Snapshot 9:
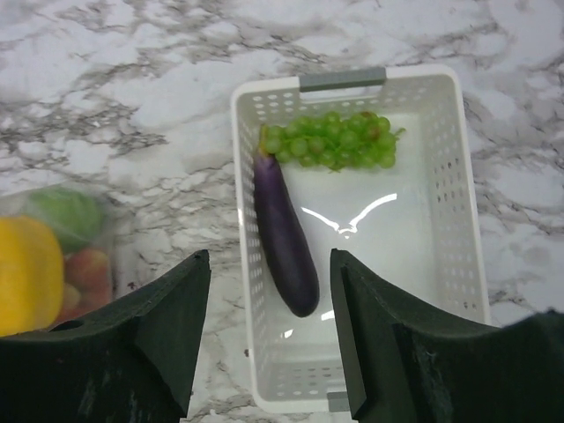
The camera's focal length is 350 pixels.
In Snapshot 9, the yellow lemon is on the left.
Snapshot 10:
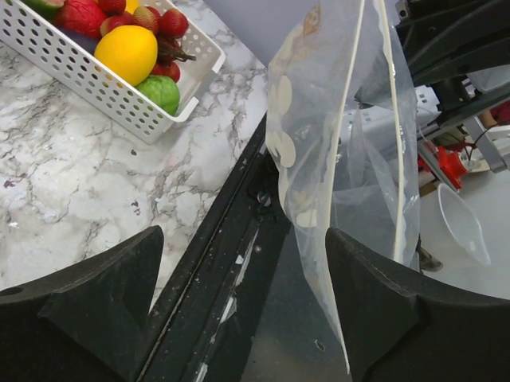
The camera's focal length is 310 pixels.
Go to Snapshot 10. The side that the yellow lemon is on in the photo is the left.
